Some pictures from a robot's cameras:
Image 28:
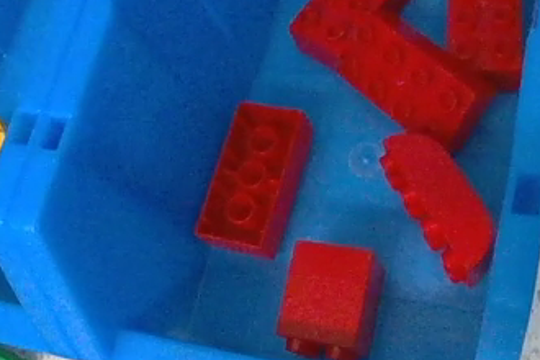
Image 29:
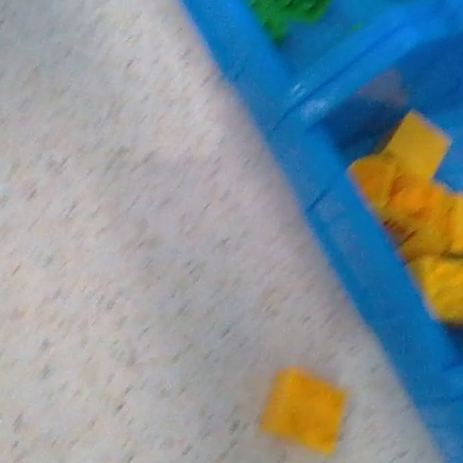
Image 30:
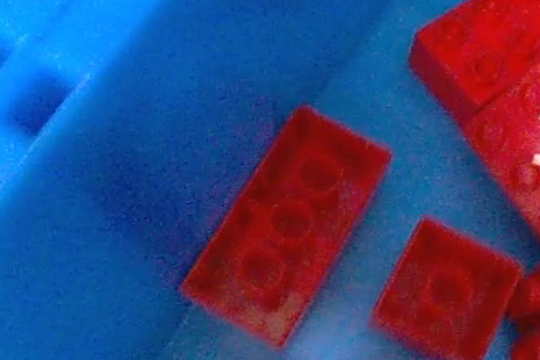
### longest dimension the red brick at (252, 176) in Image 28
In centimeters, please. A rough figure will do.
7 cm end to end.

